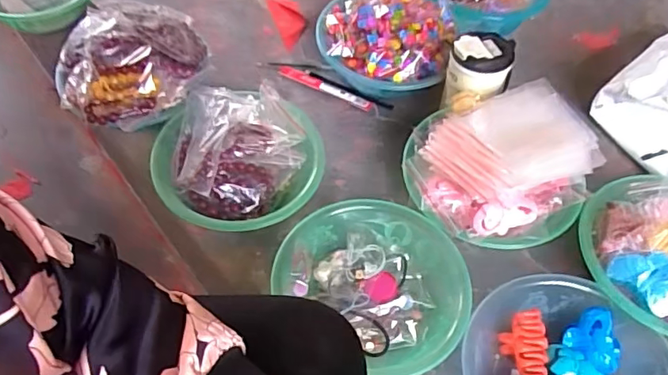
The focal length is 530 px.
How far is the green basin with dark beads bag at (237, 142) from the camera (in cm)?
76.5
